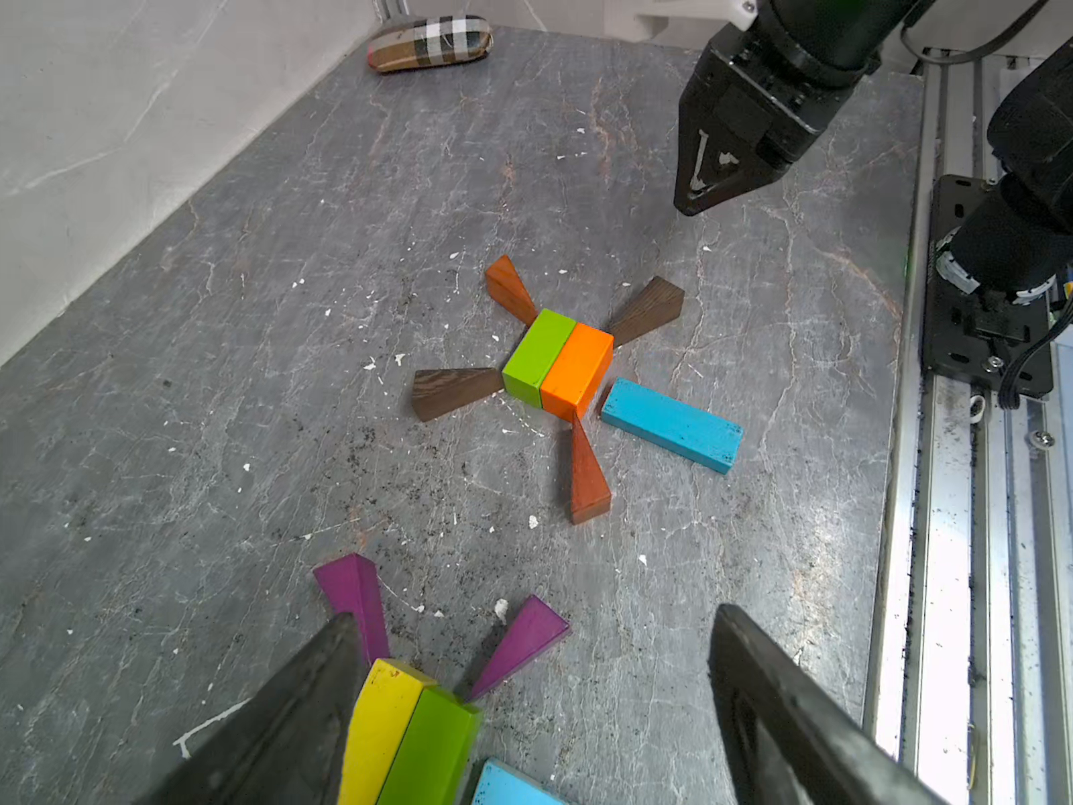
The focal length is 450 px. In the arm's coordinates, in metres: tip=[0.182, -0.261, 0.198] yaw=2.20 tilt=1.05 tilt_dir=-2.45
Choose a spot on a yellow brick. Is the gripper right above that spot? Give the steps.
Yellow brick: pixel (396, 683)
Going straight down, the gripper lands at: (573, 674)
Gap right in the picture ≈ -0.090 m
Gap up in the picture ≈ -0.005 m
Picture right, in the arm's axes = (cos(yaw), sin(yaw)) = (cos(2.20), sin(2.20)) = (-0.589, 0.808)
Picture up, in the arm's axes = (-sin(yaw), cos(yaw)) = (-0.808, -0.589)
Move = gap right × picture right + gap up × picture up = -0.090 × (-0.589, 0.808) + (-0.005) × (-0.808, -0.589) = (0.057, -0.070) m
Target = tip + move = (0.182, -0.261) + (0.057, -0.070) = (0.239, -0.331) m
Length of the move = √(0.057² + (-0.070)²) = 0.090 m
Lined up (within 0.02 m)? 0.090 ≥ 0.02, so no
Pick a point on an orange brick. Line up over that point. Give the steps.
Orange brick: pixel (574, 378)
Going straight down, the gripper lands at: (573, 674)
Gap right in the picture ≈ 0.009 m
Gap up in the picture ≈ 0.162 m
Picture right, in the arm's axes = (cos(yaw), sin(yaw)) = (cos(2.20), sin(2.20)) = (-0.589, 0.808)
Picture up, in the arm's axes = (-sin(yaw), cos(yaw)) = (-0.808, -0.589)
Move = gap right × picture right + gap up × picture up = 0.009 × (-0.589, 0.808) + 0.162 × (-0.808, -0.589) = (-0.136, -0.088) m
Target = tip + move = (0.182, -0.261) + (-0.136, -0.088) = (0.046, -0.349) m
Length of the move = √((-0.136)² + (-0.088)²) = 0.162 m
Lined up to begin with (within 0.02 m)? 0.162 ≥ 0.02, so no
